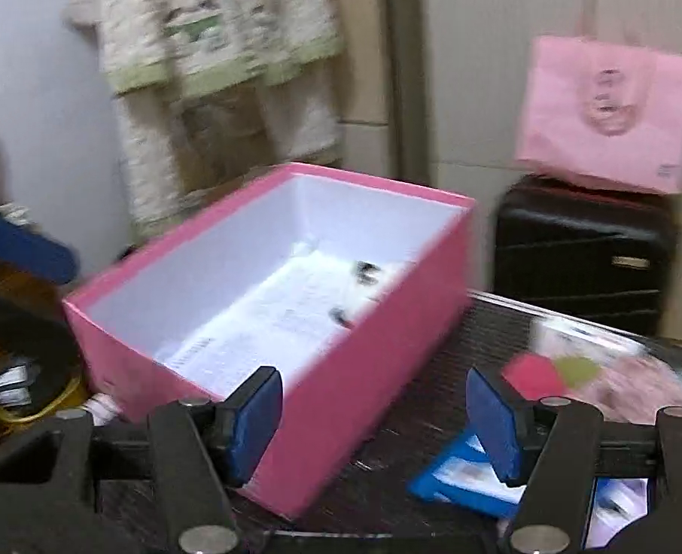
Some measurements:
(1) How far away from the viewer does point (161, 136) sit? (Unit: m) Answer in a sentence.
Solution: Measured from the camera, point (161, 136) is 1.129 m away.
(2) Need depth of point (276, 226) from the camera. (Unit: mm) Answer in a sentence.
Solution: Along the camera's viewing axis, point (276, 226) is 584 mm out.
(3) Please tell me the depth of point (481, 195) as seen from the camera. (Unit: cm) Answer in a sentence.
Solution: Along the camera's viewing axis, point (481, 195) is 124.8 cm out.
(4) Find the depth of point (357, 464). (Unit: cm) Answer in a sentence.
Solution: Point (357, 464) lies at roughly 39.0 cm from the camera.
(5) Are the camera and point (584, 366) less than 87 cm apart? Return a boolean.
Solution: True
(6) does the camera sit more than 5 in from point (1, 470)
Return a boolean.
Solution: False
